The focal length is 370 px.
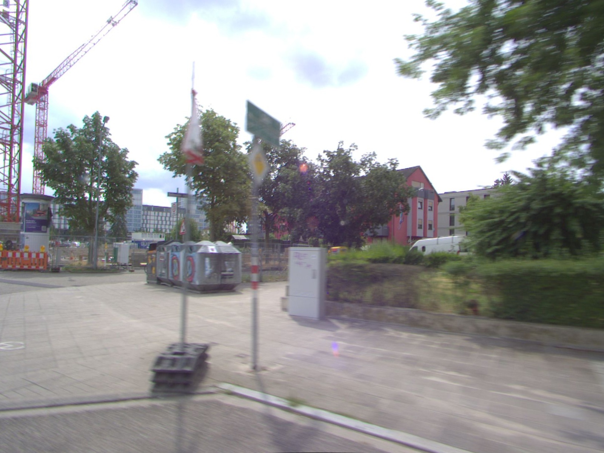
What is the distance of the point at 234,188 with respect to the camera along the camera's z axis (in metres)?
16.3

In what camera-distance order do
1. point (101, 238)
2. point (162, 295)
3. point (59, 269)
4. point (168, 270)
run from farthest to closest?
point (101, 238) > point (59, 269) > point (168, 270) > point (162, 295)

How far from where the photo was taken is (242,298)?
1038 centimetres

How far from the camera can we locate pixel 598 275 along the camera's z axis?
559cm

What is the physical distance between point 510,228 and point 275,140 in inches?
296

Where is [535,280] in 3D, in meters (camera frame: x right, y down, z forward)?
(3.91, 0.87, 6.07)

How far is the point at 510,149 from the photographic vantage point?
5.77 metres

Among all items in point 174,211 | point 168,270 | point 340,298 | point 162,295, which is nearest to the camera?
point 340,298

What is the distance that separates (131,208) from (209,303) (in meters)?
17.8

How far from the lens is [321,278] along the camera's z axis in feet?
25.5

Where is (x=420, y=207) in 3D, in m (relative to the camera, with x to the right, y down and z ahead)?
(17.68, -2.77, 54.61)

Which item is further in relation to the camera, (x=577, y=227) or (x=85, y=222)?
(x=85, y=222)

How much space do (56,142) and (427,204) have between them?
46.6 metres

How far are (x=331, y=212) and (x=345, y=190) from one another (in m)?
1.58

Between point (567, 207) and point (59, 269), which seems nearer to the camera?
point (567, 207)

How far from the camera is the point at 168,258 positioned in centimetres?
1407

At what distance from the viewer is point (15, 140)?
2957cm

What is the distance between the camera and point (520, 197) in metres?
9.46

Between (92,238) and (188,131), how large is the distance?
77.1 ft

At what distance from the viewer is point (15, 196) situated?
29686 millimetres

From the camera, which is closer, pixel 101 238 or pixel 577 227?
pixel 577 227

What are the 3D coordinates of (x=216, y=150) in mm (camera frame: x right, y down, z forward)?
(-3666, -3164, 16245)

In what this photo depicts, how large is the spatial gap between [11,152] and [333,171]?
81.2 feet
